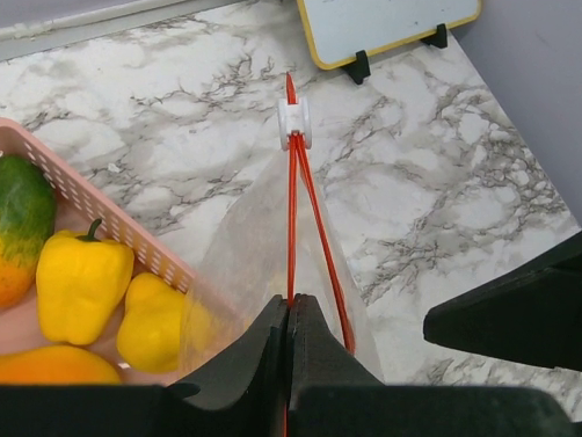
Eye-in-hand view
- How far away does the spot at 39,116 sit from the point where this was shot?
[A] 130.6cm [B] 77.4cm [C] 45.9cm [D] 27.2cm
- C
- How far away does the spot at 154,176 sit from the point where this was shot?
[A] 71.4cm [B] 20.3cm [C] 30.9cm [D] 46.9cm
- D
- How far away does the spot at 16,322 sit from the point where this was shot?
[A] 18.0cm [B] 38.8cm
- B
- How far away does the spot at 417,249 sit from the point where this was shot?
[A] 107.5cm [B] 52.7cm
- B
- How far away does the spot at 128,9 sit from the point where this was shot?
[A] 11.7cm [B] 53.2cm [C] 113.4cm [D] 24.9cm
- B
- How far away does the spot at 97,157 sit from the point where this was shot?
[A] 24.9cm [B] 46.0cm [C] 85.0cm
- B
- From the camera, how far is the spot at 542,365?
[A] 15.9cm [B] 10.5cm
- A
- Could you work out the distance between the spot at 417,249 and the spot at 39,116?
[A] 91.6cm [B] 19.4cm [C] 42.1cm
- C
